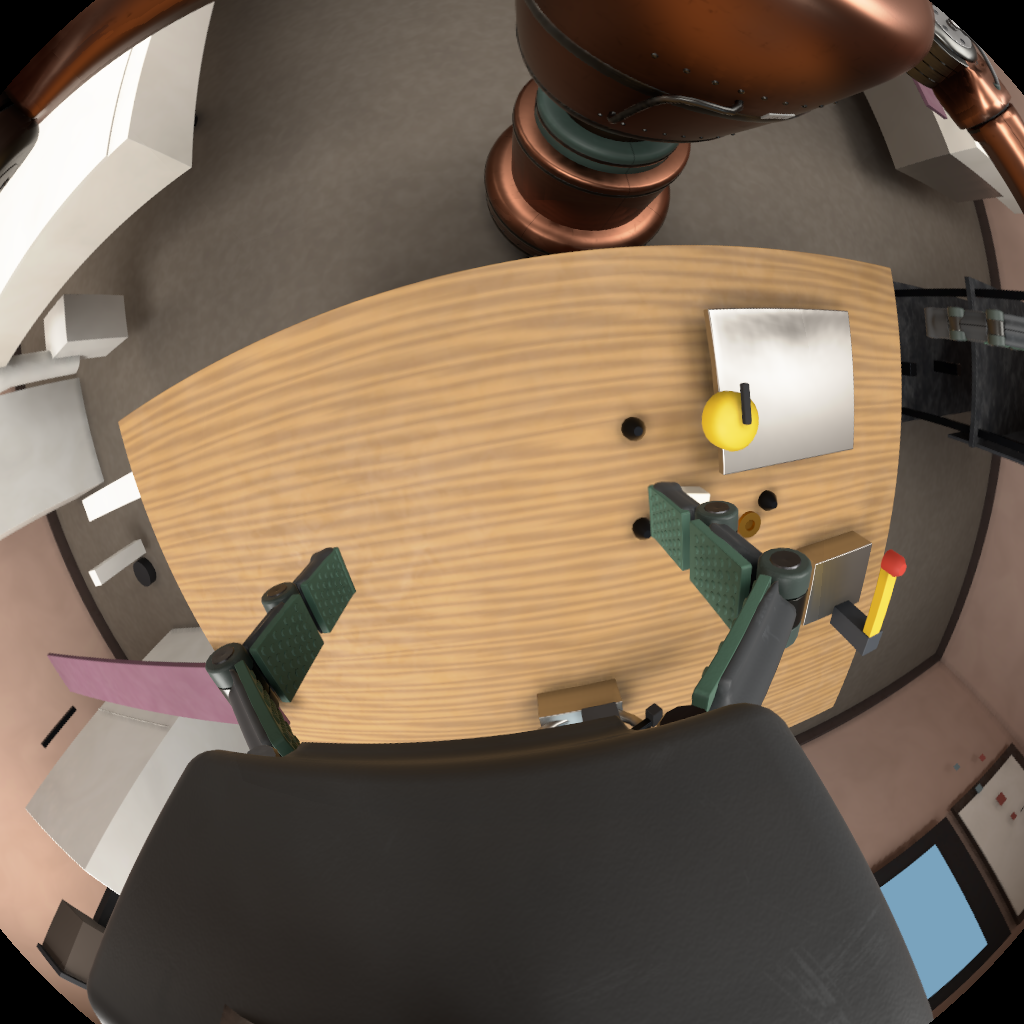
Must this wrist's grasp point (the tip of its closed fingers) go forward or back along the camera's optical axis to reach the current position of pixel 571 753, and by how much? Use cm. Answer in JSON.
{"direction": "back", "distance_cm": 12.9}

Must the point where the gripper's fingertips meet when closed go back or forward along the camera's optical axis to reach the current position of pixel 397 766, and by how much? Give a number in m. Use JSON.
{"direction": "back", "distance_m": 0.127}

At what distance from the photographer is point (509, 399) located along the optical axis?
40.4 cm

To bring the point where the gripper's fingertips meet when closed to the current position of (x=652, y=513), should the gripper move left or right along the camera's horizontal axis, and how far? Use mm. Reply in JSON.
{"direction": "right", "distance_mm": 68}

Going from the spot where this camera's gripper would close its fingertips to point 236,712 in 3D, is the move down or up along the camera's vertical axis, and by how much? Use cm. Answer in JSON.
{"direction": "down", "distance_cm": 4.4}

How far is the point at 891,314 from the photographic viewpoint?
0.347 metres

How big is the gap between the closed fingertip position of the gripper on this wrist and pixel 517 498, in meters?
0.275

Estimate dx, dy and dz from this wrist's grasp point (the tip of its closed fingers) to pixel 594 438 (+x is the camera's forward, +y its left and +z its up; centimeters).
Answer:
(25.0, -9.8, 9.3)

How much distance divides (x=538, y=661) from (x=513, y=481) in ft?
0.858

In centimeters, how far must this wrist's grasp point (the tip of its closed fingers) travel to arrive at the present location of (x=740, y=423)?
29.5

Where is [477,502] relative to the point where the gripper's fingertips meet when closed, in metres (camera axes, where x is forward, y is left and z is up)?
(0.274, 0.030, 0.024)

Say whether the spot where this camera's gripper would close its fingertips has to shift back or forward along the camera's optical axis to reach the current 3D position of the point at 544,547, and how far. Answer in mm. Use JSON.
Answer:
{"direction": "forward", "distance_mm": 295}

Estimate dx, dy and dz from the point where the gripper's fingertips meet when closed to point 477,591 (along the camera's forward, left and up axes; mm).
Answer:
(315, 34, -85)

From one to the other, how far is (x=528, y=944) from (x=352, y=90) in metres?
1.755

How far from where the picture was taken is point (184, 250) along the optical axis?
904mm

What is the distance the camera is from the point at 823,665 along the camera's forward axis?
0.575 metres

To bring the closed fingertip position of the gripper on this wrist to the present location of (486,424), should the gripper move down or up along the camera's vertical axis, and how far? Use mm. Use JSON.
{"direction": "up", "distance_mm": 105}

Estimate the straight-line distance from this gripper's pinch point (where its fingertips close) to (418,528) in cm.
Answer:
30.1

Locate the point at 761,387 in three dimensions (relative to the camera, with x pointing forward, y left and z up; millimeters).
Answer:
(358, -270, 135)

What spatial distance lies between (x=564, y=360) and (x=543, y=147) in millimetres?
565
